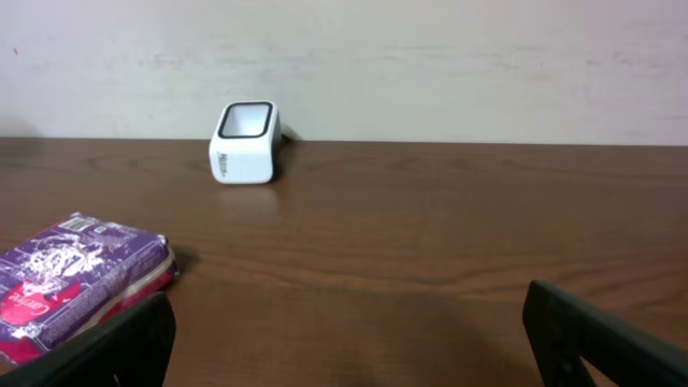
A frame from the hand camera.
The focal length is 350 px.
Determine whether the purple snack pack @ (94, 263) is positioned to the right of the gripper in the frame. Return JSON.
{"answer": false}
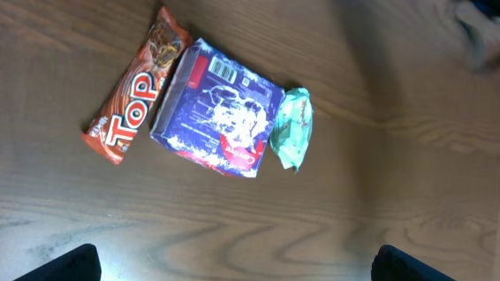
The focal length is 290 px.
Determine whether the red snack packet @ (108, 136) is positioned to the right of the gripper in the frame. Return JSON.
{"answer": false}
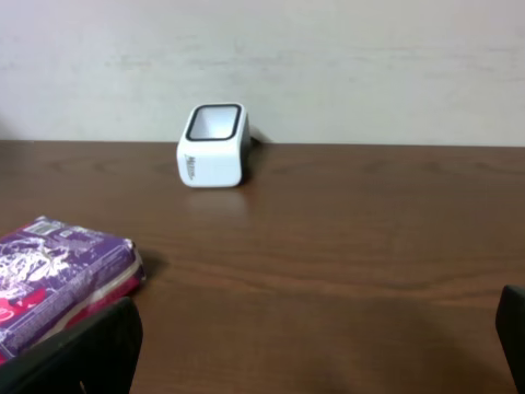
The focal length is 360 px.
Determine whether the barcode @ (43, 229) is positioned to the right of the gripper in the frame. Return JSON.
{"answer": false}
